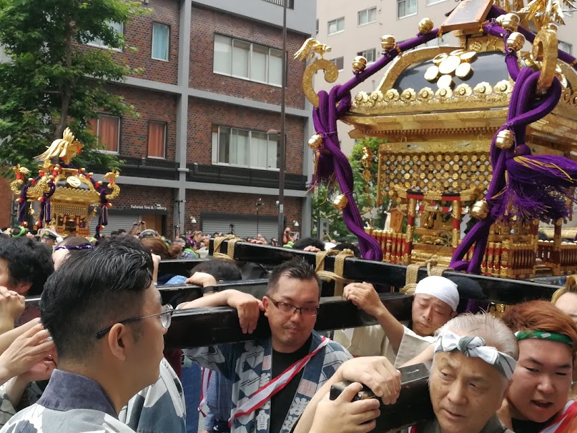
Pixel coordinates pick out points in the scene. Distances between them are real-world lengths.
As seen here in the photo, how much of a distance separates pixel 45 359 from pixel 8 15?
13.2 metres

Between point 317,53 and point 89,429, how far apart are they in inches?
153

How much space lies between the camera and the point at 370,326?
12.1ft

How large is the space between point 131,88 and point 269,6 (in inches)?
266

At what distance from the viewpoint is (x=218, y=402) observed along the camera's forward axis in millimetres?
2947

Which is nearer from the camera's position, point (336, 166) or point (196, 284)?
point (196, 284)

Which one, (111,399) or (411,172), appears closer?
(111,399)

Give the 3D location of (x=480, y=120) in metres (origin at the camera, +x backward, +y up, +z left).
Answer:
(-3.70, 0.57, -1.14)

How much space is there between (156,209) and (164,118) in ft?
10.4

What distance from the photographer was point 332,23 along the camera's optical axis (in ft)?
110

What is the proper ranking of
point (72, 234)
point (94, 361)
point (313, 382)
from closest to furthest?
point (94, 361)
point (313, 382)
point (72, 234)

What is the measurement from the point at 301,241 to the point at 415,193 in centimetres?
223

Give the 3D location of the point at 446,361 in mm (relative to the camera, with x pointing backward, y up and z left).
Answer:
(-1667, -380, -415)

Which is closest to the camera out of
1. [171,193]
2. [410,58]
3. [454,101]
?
[454,101]

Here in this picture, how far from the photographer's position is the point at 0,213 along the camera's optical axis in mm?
17665

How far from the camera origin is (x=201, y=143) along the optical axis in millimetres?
22403

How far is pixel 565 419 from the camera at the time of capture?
6.10 ft

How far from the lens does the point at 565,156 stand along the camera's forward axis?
4.28 metres

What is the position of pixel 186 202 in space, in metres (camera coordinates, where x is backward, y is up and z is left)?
(-22.03, 0.50, 3.58)

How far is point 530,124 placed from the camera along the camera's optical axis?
3628 mm

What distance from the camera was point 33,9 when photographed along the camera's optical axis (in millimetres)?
13336

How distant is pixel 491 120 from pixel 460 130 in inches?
11.2

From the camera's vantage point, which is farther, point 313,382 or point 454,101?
point 454,101
